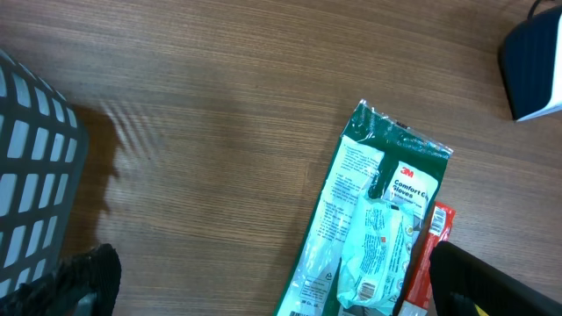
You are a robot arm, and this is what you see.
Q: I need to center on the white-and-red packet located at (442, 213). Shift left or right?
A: right
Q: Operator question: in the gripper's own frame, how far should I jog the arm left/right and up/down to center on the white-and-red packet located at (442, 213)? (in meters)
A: 0.192 meters right, 0.136 meters down
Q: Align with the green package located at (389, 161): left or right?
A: right
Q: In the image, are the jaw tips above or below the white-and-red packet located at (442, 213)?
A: below
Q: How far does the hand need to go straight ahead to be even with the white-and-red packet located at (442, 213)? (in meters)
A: roughly 0.206 meters
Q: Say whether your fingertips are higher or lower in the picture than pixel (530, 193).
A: lower
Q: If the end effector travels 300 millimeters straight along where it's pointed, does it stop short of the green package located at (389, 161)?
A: no
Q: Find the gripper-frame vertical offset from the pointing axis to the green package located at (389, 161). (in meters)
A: 0.074 meters down
